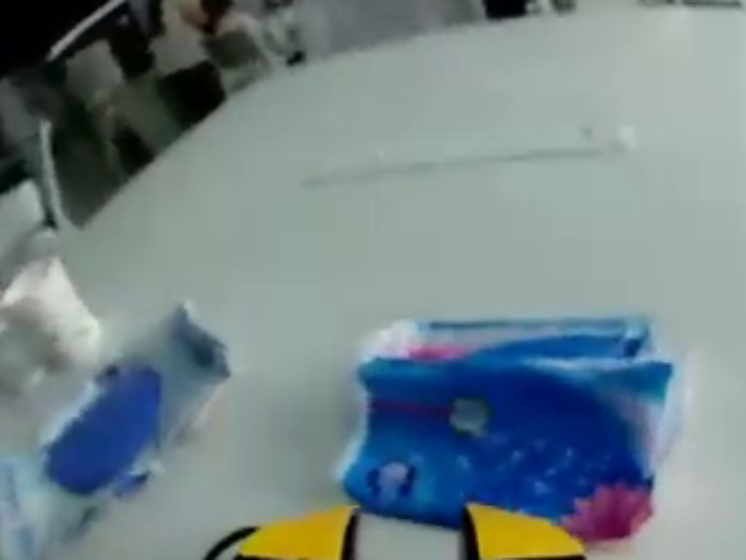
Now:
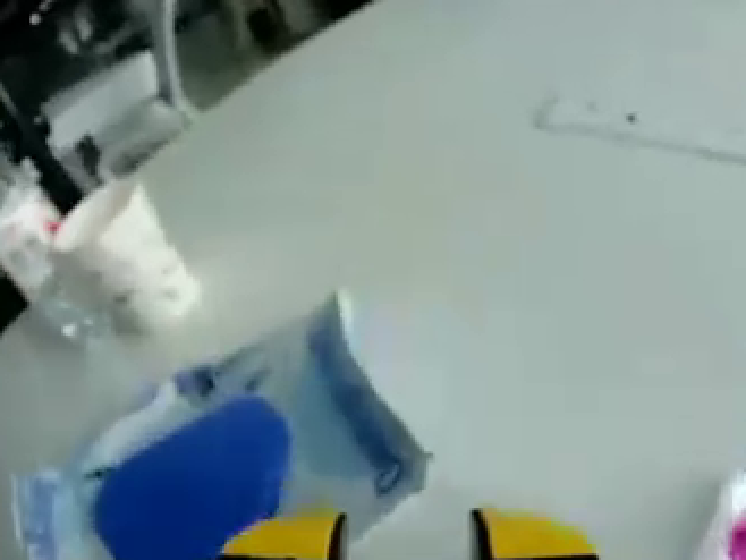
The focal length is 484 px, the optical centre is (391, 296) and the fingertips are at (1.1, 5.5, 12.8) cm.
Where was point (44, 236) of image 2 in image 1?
out of view
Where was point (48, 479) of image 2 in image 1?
[13, 462]
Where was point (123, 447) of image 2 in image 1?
[64, 424]
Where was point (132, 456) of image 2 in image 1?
[70, 427]
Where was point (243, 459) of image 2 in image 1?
[139, 399]
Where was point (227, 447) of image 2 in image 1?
[129, 397]
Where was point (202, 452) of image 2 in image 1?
[114, 405]
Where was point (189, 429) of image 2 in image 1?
[104, 399]
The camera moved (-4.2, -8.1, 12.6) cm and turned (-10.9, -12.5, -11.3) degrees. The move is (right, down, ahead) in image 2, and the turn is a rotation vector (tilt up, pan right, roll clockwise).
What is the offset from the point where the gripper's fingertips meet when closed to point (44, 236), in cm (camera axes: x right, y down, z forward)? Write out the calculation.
Match in image 1: out of view, so can't triangulate
Depth ≈ 23.9 cm
Right of the camera ≈ -21.3 cm
Down from the camera ≈ -3.7 cm
Offset = (right, down, depth) - fingertips = (-21.3, -3.7, 23.9) - (1.1, 5.5, 12.8) = (-22.4, -9.2, 11.1) cm
Between the fingers? no
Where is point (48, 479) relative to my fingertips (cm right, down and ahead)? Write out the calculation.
Match in image 1: (13, 462)
Lens distortion: too large to triangulate
Depth ≈ 19.2 cm
Right of the camera ≈ -17.9 cm
Down from the camera ≈ 9.6 cm
Offset = (right, down, depth) - fingertips = (-17.9, 9.6, 19.2) - (1.1, 5.5, 12.8) = (-19.0, 4.1, 6.4) cm
Between the fingers? no
